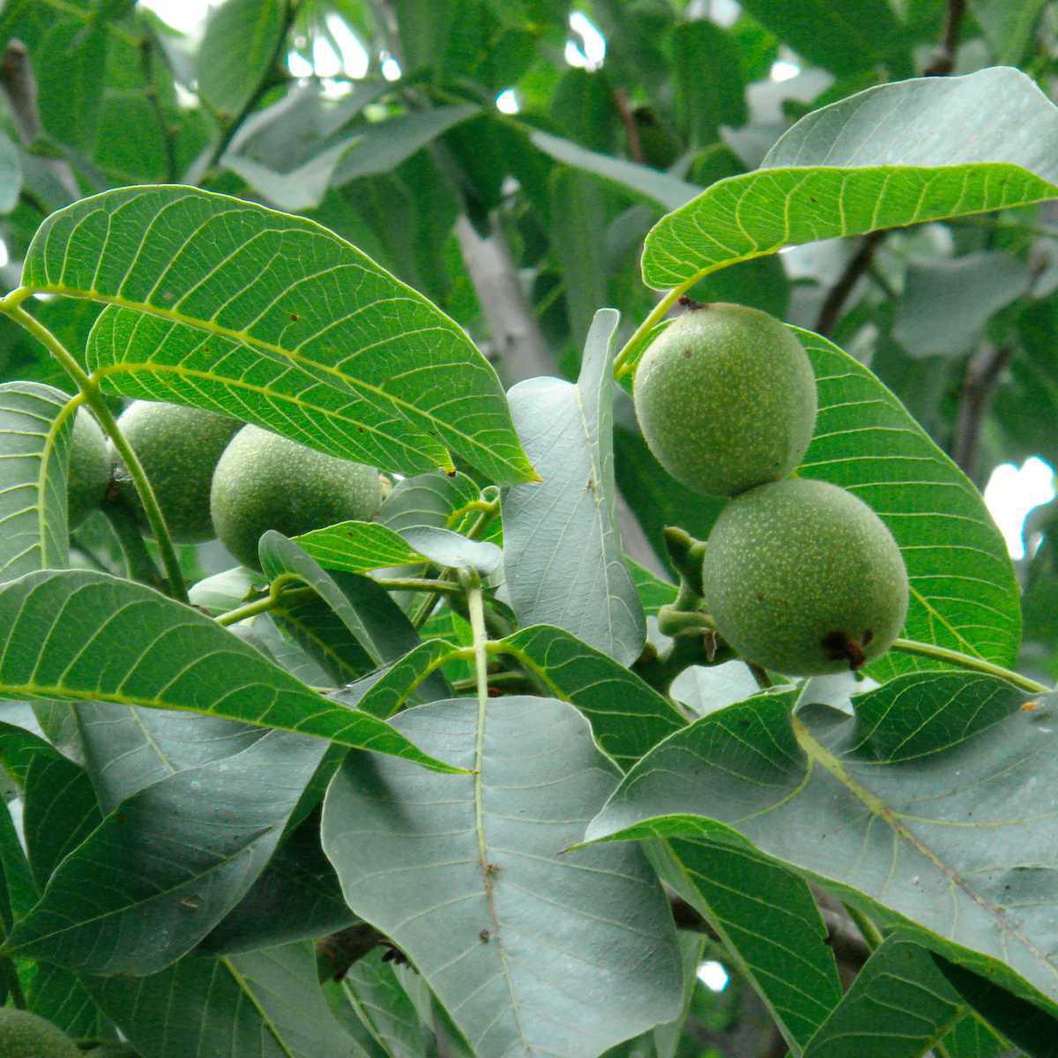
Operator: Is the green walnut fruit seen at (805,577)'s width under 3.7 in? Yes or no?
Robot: Yes.
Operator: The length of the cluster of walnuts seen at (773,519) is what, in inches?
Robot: 3.4 in.
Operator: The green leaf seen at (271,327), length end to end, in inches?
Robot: 4.6 in.
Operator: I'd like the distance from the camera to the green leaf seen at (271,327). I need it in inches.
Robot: 17.2 in.
